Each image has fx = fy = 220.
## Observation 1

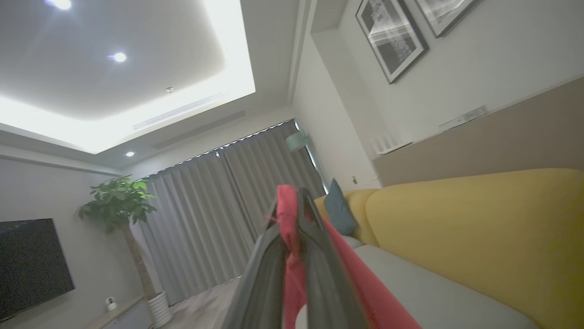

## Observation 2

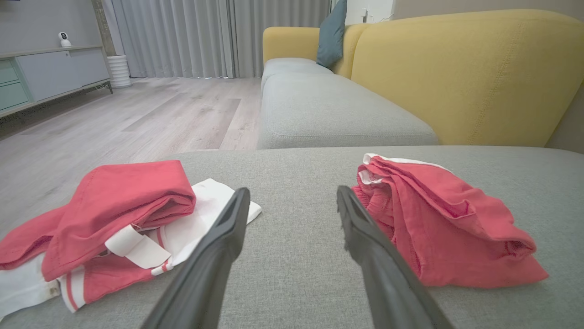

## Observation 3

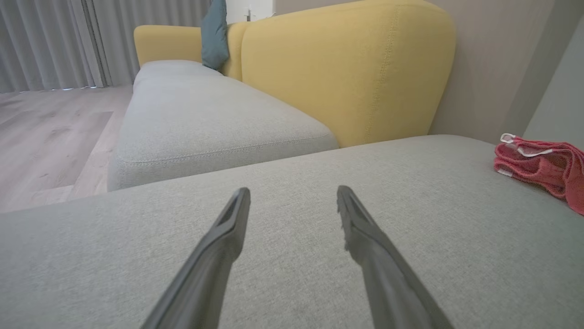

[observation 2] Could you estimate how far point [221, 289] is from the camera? 7.0 centimetres
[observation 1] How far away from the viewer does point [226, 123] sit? 378.2 centimetres
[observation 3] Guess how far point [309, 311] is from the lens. 14.9 centimetres
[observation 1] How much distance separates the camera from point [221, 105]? 315.0 centimetres
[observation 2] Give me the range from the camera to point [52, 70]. 171.1 centimetres
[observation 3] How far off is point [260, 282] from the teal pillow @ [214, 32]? 179.3 centimetres
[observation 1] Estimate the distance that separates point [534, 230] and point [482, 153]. 47.8 centimetres
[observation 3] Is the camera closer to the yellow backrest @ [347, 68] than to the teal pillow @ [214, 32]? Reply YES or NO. YES
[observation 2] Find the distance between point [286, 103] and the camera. 81.8 centimetres
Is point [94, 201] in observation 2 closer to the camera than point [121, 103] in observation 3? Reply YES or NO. YES
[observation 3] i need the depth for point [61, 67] 247.2 centimetres
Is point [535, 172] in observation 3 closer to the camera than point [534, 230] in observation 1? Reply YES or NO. YES
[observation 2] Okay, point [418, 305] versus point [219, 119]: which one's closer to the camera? point [418, 305]
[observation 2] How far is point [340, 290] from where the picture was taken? 20.4 centimetres
